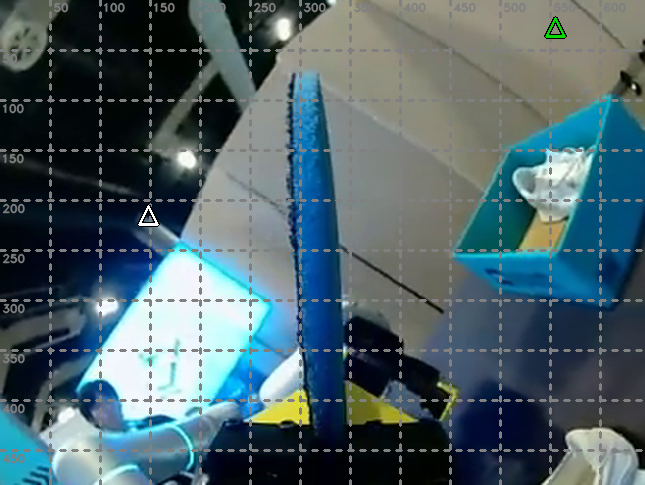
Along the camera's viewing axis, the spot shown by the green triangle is 170 centimetres out.
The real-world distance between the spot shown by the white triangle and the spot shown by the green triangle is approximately 543 centimetres.
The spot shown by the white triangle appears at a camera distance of 520 centimetres.
